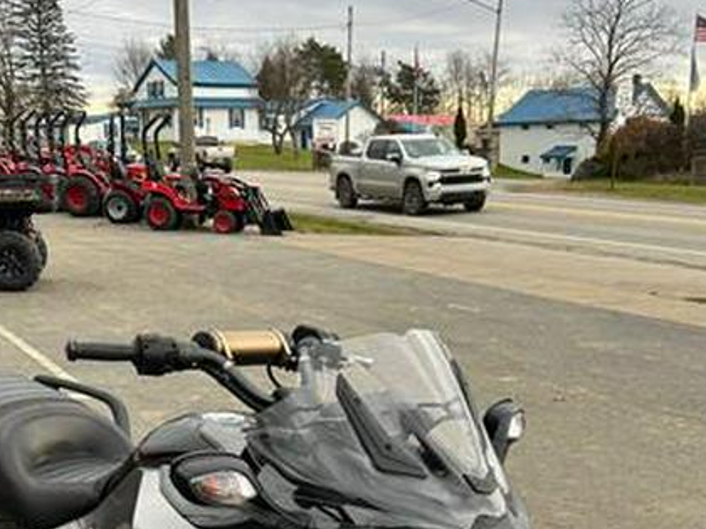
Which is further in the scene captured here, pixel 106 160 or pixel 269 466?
pixel 106 160

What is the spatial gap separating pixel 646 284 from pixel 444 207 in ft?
44.2

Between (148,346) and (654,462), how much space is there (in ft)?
13.5

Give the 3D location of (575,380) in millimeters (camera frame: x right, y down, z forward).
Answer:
(1754, 918, 7667)

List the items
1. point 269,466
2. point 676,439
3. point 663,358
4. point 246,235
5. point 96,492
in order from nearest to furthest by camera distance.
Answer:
1. point 269,466
2. point 96,492
3. point 676,439
4. point 663,358
5. point 246,235

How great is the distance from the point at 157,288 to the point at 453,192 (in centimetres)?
1385

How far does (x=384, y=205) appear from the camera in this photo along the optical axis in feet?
89.6

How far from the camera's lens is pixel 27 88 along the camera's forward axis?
5577cm

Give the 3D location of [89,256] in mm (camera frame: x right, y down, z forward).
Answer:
(-4149, -135, 14985)

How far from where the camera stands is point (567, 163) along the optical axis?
7695 centimetres

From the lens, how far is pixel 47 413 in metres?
3.06

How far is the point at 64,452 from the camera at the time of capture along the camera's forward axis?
9.52 ft

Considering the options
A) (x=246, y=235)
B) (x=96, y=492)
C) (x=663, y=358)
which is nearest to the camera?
(x=96, y=492)

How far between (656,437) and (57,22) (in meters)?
58.6

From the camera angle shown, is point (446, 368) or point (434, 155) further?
point (434, 155)

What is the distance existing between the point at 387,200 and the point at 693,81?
96.5 feet

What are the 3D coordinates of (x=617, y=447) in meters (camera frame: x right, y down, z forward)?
(1.62, 1.12, 5.94)

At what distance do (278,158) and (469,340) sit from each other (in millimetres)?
64265

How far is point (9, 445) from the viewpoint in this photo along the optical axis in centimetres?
283

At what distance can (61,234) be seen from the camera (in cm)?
1861

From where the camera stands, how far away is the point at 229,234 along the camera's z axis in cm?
1913

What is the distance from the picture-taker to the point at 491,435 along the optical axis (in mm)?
2204

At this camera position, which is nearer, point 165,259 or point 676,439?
point 676,439
